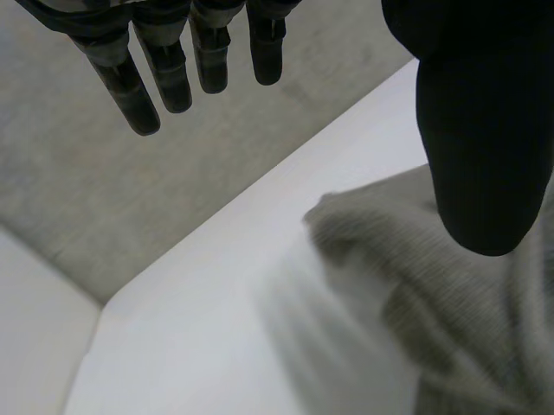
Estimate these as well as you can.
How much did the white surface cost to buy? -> I can't tell what it cost from a photo.
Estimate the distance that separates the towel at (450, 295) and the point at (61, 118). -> 0.659 metres
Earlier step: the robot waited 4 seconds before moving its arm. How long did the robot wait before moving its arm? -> 4 seconds
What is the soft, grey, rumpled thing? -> It looks like a piece of grey fabric, perhaps a towel or a garment.
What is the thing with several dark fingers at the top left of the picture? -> It looks like a black robotic hand.
